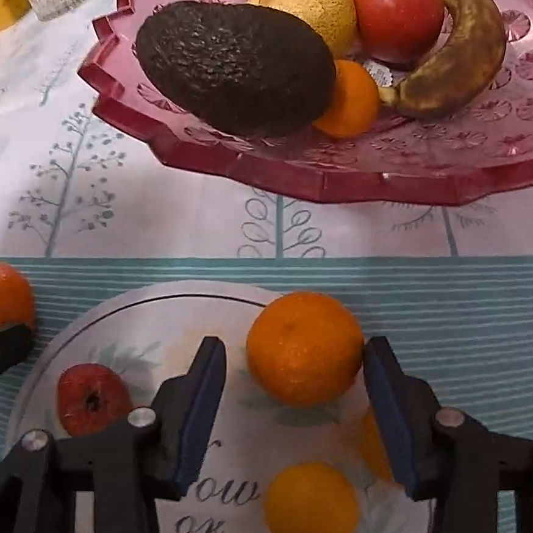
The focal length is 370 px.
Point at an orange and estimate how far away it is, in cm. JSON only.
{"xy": [304, 344], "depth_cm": 11.1}
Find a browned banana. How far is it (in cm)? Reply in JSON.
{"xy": [460, 69], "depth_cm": 16.3}
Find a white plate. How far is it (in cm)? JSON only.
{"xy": [243, 457], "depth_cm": 12.7}
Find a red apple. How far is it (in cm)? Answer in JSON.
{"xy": [399, 8], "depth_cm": 16.7}
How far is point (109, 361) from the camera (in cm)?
14.5
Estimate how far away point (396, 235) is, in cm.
16.6
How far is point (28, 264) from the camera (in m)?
0.17
